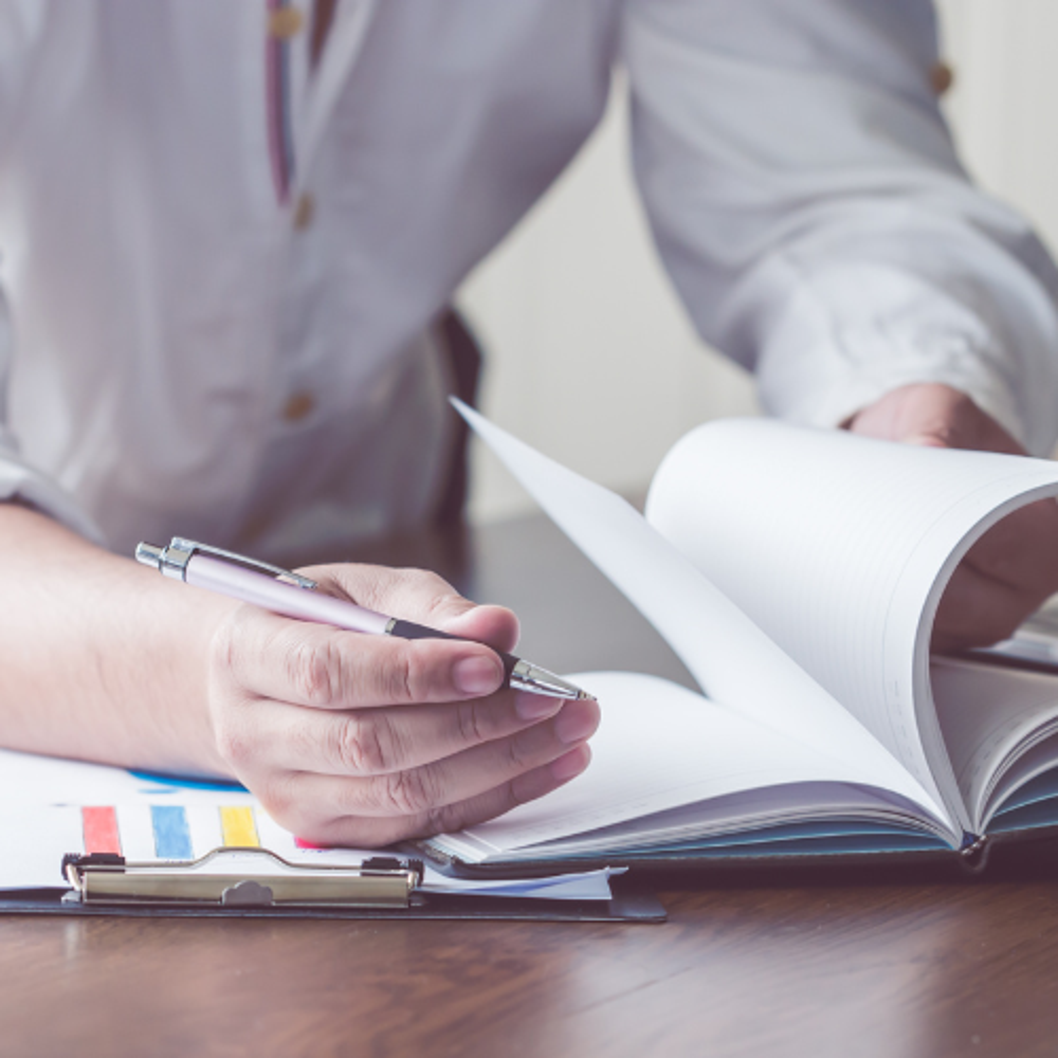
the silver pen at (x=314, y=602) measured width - 0.4 inches.
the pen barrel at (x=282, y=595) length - 2.2 inches.
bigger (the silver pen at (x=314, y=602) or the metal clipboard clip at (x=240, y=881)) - The silver pen.
